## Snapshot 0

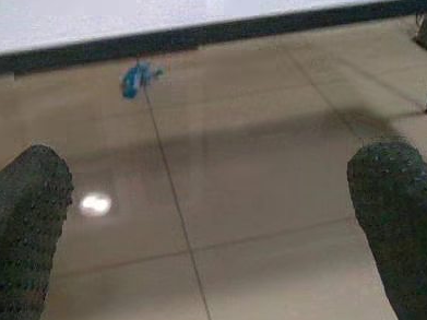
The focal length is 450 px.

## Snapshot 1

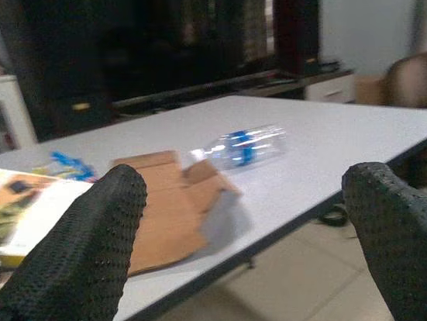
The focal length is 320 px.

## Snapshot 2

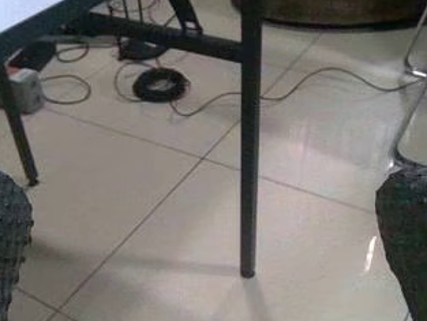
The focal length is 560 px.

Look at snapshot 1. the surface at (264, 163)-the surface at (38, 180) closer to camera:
surface at (38, 180)
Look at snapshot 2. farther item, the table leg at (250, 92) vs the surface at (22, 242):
table leg at (250, 92)
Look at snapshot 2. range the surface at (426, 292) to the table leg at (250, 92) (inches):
30
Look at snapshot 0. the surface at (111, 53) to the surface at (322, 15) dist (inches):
6
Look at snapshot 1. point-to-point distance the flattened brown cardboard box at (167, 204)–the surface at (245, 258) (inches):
5
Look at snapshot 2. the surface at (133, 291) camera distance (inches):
41
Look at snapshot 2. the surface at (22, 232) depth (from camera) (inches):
4
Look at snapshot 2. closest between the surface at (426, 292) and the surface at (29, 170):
surface at (426, 292)
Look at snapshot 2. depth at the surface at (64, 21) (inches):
15
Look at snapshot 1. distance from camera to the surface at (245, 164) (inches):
19
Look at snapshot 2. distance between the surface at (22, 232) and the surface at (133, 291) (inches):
39
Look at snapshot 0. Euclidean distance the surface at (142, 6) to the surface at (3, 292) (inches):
11
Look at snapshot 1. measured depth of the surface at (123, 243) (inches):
3
